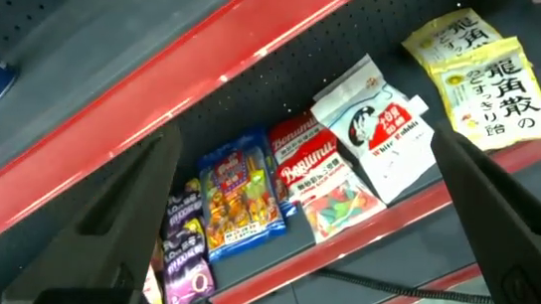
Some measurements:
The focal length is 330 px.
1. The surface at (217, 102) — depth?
0.651 metres
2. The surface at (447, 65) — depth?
0.554 metres
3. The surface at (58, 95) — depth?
0.275 metres
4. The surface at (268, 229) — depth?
0.572 metres
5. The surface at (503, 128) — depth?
0.457 metres
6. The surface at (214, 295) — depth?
0.595 metres
